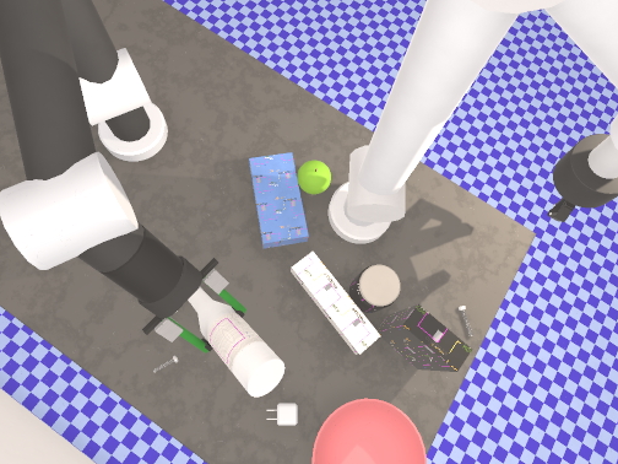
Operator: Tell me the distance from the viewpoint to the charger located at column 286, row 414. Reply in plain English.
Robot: From the lens, the charger located at column 286, row 414 is about 72.7 centimetres away.
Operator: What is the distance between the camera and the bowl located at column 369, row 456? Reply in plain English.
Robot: The bowl located at column 369, row 456 has a depth from the camera of 73.9 centimetres.
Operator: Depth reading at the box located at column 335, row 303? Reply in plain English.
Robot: From the look of it, the box located at column 335, row 303 is 76.5 centimetres from the camera.
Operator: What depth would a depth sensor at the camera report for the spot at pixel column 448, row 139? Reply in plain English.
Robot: The z-distance from the camera to the spot at pixel column 448, row 139 is 163.3 centimetres.
